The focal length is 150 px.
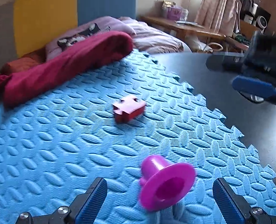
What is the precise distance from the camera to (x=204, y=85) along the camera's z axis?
323mm

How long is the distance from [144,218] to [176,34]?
0.985 metres

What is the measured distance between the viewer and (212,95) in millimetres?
292

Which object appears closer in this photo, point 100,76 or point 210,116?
point 210,116

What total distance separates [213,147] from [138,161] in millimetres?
107

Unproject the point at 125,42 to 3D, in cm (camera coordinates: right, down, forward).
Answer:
(-3.0, -15.4, 31.1)

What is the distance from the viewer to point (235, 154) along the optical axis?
0.179m

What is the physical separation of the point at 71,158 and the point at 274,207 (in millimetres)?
282

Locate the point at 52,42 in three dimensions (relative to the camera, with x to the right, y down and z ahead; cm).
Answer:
(-45.0, -37.2, 64.1)

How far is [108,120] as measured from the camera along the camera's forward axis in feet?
0.699

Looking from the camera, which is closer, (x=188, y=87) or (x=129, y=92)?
(x=129, y=92)

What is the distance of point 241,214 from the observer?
0.178 feet

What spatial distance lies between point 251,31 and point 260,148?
2.062 m

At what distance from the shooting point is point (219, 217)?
0.115 m

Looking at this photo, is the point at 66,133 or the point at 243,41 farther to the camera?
the point at 243,41

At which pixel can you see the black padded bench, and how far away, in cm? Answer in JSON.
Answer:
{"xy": [247, 124], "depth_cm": 23.2}

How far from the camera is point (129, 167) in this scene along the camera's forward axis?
0.529 ft

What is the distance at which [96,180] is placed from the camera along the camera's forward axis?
104mm
